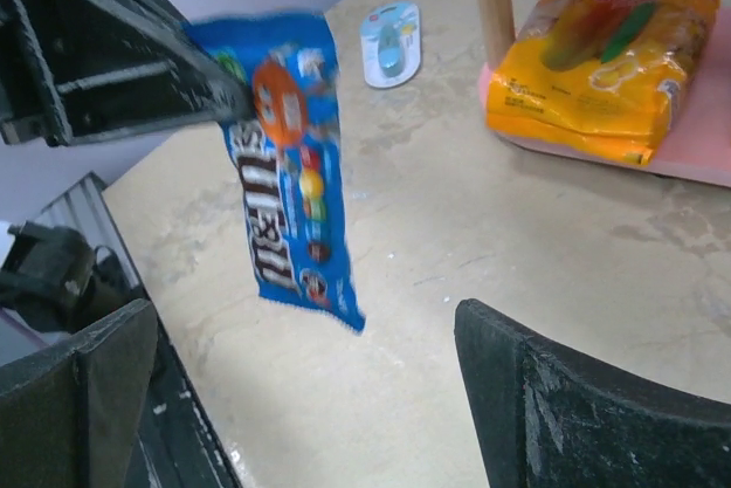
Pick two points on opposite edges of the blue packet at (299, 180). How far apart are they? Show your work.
Actual size: about 12.4 cm
Opposite edges: (254, 17), (339, 319)
Size in the image = sqrt((339 - 254)^2 + (319 - 17)^2) = 314 px
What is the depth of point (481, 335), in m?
0.13
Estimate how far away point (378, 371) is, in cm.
42.2
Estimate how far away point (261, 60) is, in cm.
17.9
